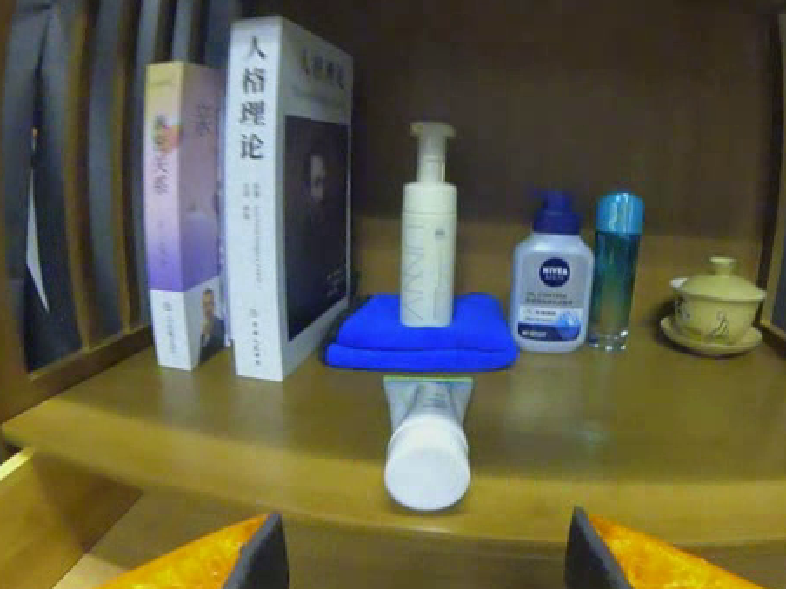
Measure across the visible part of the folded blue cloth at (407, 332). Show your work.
Physical size ~ 12.2 cm
Edges: (338, 332), (508, 332)
Apparent size = 508 - 338 = 170 px
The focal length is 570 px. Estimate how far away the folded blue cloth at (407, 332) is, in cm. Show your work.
Depth = focal length * physical size / apparent size = 570 * 12.2 / 170 = 40.9 cm
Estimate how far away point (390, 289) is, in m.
0.563
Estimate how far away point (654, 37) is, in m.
0.468
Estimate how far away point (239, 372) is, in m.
0.369
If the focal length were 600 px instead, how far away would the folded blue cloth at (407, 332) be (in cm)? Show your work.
Depth = focal length * physical size / apparent size = 600 * 12.2 / 170 = 43.1 cm
